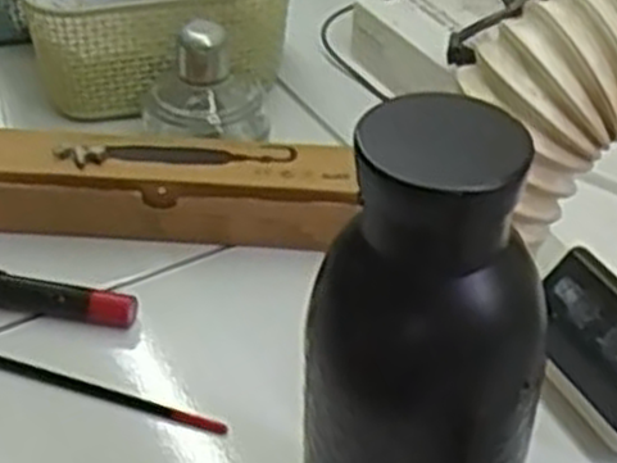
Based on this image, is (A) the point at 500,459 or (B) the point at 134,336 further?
(B) the point at 134,336

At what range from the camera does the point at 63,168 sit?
1.724ft

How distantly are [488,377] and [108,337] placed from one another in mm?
252

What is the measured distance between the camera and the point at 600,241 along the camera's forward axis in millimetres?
440

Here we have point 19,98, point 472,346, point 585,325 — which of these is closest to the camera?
point 472,346

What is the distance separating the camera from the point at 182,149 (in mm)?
540

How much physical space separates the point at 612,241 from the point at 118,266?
251mm

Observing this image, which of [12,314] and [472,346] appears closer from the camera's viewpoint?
[472,346]

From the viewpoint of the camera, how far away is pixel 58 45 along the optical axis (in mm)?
579

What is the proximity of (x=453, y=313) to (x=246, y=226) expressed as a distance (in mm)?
276

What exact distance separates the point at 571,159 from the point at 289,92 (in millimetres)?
351

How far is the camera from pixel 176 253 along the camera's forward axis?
0.533 metres

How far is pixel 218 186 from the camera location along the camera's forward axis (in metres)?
0.521

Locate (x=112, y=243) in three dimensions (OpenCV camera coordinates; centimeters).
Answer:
(-10.6, 0.6, 54.0)

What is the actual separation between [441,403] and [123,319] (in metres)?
0.238

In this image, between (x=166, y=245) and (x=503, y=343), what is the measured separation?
0.286m

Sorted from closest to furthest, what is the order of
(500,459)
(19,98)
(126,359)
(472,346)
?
(472,346)
(500,459)
(126,359)
(19,98)

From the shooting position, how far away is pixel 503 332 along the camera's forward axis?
11.10 inches

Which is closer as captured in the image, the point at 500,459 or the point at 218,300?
the point at 500,459

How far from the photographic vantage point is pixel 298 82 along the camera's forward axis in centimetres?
67.0

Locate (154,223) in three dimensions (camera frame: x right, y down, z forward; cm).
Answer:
(-8.1, -0.4, 52.9)

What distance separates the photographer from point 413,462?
30.5 cm

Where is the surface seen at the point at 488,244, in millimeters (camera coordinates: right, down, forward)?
(47, 3, 262)
